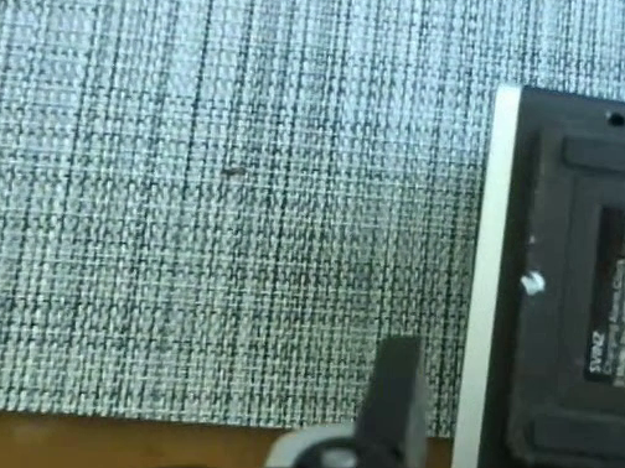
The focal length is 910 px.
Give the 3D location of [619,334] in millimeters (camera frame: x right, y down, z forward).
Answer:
(66, 22, 190)

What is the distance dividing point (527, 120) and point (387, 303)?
0.074 meters

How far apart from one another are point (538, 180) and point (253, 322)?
0.094 metres

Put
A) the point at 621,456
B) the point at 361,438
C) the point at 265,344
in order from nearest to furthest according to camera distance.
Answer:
the point at 361,438
the point at 621,456
the point at 265,344

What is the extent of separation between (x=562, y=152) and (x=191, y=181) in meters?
0.107

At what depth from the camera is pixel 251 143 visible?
261 mm

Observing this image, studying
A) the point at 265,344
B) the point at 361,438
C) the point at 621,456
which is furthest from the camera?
the point at 265,344

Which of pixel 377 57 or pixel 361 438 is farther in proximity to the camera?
pixel 377 57

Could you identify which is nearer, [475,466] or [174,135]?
[475,466]

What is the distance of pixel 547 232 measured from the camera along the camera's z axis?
195mm

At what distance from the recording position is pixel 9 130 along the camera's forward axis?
263 millimetres

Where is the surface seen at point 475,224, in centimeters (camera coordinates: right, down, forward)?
(4.6, -0.3, 25.7)

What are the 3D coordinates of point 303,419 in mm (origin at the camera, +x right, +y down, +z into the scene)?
(-2, 50, 250)

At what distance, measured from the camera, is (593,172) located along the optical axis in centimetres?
19.6

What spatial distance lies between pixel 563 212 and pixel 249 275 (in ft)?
0.313

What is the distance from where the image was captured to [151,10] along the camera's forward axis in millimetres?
267

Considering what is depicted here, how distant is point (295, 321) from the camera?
0.836 feet

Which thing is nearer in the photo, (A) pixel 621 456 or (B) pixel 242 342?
(A) pixel 621 456

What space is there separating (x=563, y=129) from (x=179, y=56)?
115 millimetres

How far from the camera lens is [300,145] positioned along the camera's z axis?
0.261 metres

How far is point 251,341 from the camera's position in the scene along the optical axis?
0.254 m

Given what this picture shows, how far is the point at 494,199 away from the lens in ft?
0.660

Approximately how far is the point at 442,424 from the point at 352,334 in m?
0.035
